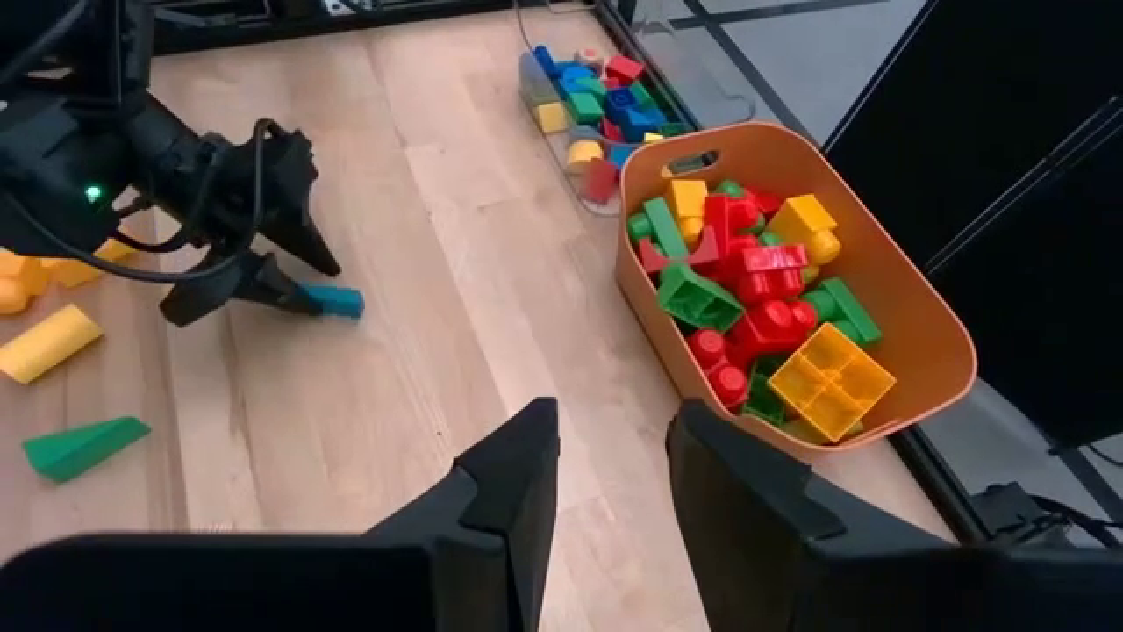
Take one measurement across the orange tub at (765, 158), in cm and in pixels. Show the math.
True size: about 21.1 cm
Edges: (672, 379), (870, 214)
Apparent size = sqrt((870 - 672)^2 + (379 - 214)^2) = 258 px
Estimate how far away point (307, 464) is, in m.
0.42
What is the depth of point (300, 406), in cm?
44.2
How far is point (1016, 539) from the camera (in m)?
0.43
